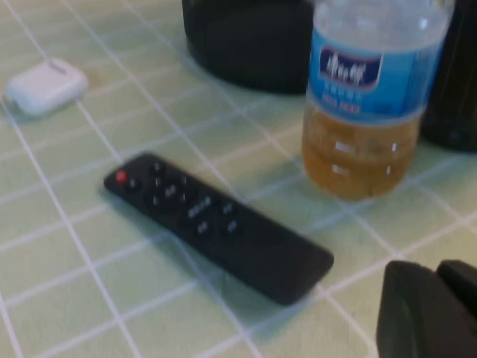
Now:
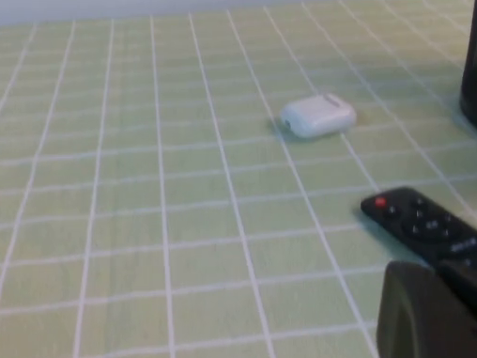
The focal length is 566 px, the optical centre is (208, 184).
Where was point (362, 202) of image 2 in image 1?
[105, 180]
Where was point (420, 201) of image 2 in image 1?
[157, 167]
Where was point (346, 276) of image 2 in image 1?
[98, 268]
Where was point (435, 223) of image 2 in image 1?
[173, 188]
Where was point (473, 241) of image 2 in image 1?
[208, 200]
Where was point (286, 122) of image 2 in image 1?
[14, 102]
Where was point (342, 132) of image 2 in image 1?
[78, 100]
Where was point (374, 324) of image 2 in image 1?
[130, 313]
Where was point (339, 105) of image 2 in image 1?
[66, 72]
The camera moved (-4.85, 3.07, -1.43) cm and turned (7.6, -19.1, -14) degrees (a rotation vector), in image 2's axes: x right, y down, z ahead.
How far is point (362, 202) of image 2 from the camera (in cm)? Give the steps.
Match in image 1: (105, 180)
Lens distortion: small
Corrected for the turn = (105, 180) rotated by (-7.6, 19.1, 14) degrees = (289, 254)
Disparity in x = 289 - 362 = -73 px
Pixels from centre = 289 - 208 = 81 px
Depth = (focal length * move right - pixels from centre * move ahead) / disparity = (566 * (-4.85) - 81 * (-1.43)) / (-73) = (-2745.1 - (-115.83)) / (-73) = -2629.27 / (-73) = 36.0 cm
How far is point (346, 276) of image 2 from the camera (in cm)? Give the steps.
Match in image 1: (98, 268)
Lens distortion: small
Corrected for the turn = (98, 268) rotated by (-7.6, 19.1, 14) degrees = (260, 338)
Disparity in x = 260 - 346 = -86 px
Pixels from centre = 260 - 208 = 52 px
Depth = (focal length * move right - pixels from centre * move ahead) / disparity = (566 * (-4.85) - 52 * (-1.43)) / (-86) = (-2745.1 - (-74.36)) / (-86) = -2670.74 / (-86) = 31.1 cm
